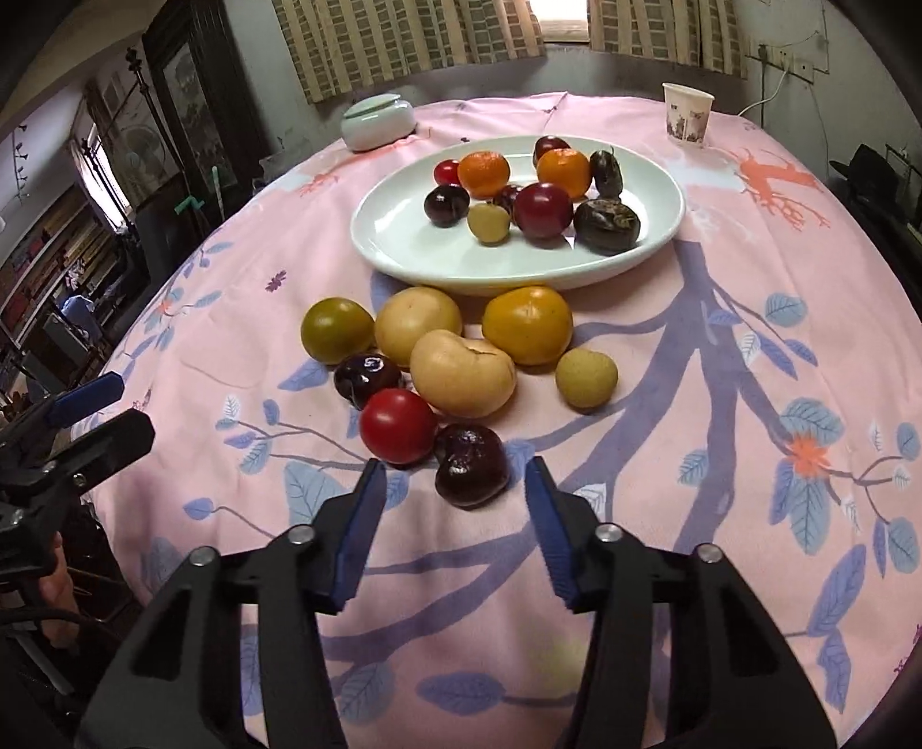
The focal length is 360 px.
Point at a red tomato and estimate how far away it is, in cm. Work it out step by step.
Location: (398, 425)
Endpoints: (364, 407), (433, 446)
Size in pixels = sqrt((433 - 364)^2 + (446 - 407)^2) = 79 px
Actual size: about 3.3 cm
Distance from the camera = focal length * actual size / size in pixels = 360 * 3.3 / 79 = 15.0 cm
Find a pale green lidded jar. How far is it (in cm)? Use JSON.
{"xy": [378, 121], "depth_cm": 47.5}
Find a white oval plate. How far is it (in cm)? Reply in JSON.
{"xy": [398, 231], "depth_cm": 27.0}
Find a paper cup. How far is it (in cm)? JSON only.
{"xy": [688, 113], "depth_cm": 27.9}
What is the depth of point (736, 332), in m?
0.15
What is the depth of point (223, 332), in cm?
26.2
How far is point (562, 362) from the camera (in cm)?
14.9
